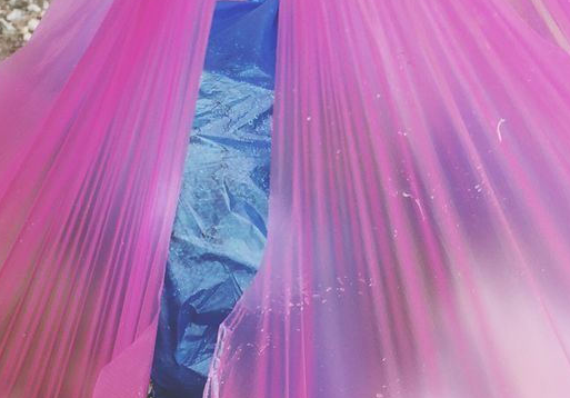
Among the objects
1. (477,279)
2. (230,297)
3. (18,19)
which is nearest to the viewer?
(477,279)

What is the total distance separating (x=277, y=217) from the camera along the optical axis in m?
0.72

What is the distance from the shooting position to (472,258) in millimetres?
741

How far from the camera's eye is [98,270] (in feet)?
2.61

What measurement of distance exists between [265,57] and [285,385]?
1.11 feet

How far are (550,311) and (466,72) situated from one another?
0.57ft

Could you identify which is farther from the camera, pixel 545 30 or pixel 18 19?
pixel 18 19

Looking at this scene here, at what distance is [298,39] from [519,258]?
0.70 feet

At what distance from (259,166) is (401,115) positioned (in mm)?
197

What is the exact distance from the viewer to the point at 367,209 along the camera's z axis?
0.73 m

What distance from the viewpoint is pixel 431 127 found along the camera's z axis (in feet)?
2.44

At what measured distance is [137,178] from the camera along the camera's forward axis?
79 cm

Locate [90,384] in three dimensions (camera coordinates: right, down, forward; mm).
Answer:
(-145, 138, 802)

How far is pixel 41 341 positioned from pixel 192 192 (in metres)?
0.18

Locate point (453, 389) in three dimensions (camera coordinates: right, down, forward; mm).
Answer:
(115, 130, 741)

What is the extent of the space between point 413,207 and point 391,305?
0.22ft

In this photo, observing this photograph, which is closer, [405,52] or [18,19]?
[405,52]

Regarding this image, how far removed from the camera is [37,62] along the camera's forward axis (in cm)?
83

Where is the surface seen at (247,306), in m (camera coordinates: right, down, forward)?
(-0.03, 0.07, 0.72)

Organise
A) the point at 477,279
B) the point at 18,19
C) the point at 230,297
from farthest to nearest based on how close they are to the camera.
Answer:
the point at 18,19 → the point at 230,297 → the point at 477,279

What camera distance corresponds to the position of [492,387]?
2.43ft

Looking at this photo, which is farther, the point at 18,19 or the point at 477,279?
the point at 18,19

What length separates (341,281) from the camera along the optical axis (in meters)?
0.73
